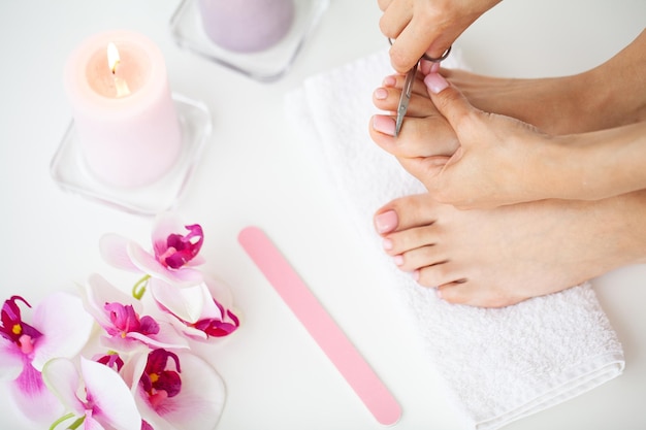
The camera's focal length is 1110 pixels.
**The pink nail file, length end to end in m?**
Estimated 0.170 metres.

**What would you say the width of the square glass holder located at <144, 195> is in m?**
That'd be about 0.110 metres.

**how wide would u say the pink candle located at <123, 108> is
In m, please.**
Best guess: 0.066 metres.

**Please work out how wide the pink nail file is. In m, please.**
Approximately 0.018 metres.

